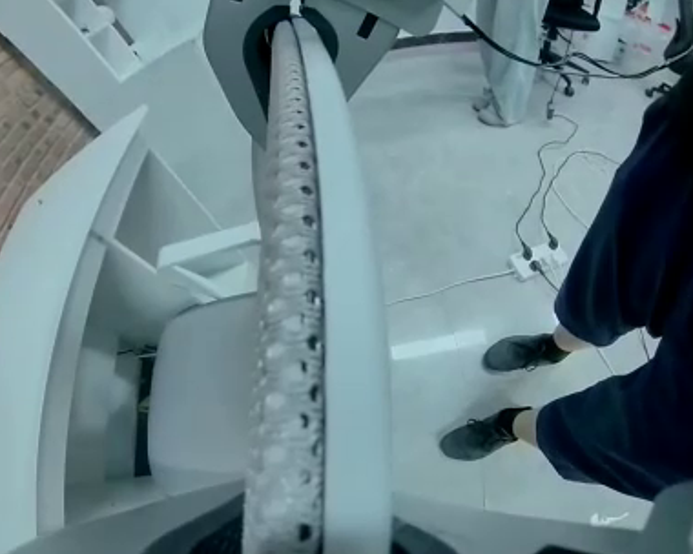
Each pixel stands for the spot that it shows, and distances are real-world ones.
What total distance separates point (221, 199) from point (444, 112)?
1253mm

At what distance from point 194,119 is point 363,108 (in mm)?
907

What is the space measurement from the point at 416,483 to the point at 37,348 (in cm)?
89.5

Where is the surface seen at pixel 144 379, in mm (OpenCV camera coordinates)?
(-792, 384, 844)

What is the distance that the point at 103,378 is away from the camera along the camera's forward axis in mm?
612

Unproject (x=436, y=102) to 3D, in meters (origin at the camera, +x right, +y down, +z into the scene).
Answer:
(0.515, -0.958, 1.470)

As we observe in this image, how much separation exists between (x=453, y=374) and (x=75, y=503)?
1.019m

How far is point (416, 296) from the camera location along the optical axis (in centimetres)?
92.8

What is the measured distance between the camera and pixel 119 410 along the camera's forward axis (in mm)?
668

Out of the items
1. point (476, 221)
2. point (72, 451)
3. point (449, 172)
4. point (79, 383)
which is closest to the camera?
point (72, 451)

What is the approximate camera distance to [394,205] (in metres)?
1.131

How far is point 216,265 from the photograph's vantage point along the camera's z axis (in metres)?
0.969

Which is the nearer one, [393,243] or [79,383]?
[79,383]

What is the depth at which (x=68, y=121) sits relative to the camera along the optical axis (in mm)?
775

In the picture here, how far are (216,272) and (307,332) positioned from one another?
1.052 meters

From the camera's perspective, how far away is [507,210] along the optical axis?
1.059 m

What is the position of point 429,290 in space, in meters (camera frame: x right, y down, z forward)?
(0.276, 0.040, 0.933)

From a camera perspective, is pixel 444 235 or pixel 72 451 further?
pixel 444 235

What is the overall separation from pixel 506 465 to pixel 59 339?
3.453 ft

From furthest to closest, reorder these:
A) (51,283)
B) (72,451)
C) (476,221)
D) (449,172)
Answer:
(449,172), (476,221), (72,451), (51,283)

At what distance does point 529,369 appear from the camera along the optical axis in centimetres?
76.5

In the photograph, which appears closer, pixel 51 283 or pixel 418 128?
pixel 51 283

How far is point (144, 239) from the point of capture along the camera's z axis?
762 mm
